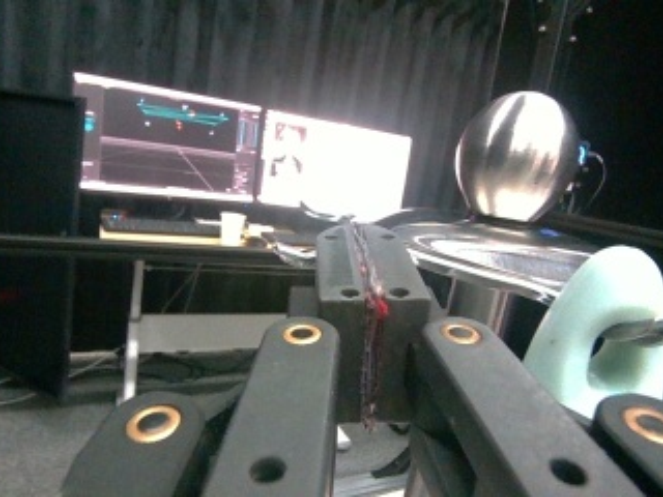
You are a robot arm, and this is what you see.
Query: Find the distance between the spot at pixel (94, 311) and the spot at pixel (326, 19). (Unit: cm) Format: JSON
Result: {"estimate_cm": 162}
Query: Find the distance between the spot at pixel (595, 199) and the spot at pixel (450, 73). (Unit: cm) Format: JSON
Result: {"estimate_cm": 126}
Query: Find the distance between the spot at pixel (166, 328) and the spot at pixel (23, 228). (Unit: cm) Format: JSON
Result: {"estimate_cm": 56}
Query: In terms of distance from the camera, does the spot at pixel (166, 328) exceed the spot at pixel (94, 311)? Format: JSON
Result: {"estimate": false}
